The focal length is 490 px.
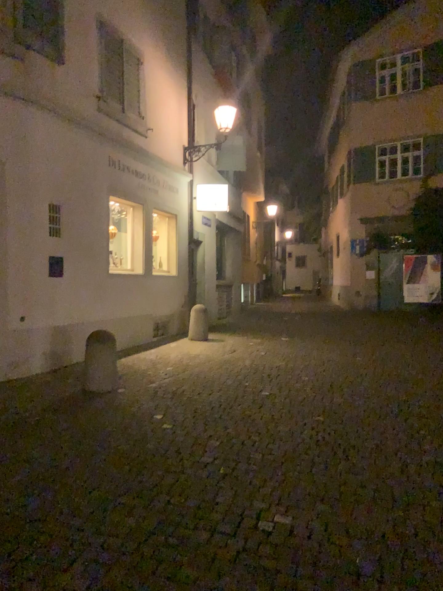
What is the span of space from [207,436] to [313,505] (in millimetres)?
1372

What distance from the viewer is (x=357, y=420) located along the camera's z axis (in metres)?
4.77

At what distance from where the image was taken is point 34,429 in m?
4.26

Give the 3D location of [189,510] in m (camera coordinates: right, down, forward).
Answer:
(-0.19, 1.35, 3.01)

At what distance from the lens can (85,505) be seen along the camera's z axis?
3.03m

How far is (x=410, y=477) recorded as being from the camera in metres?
3.54

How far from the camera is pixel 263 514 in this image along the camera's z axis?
2.97 m

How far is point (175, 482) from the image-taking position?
11.1 feet

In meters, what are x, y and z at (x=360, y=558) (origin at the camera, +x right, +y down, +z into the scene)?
(0.73, 1.41, 2.56)

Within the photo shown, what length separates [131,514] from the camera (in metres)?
2.94

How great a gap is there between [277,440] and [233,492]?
103cm

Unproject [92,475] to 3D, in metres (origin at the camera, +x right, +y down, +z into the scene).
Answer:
(-0.90, 1.31, 3.46)

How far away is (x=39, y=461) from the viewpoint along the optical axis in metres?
3.64

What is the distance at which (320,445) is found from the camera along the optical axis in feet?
13.5
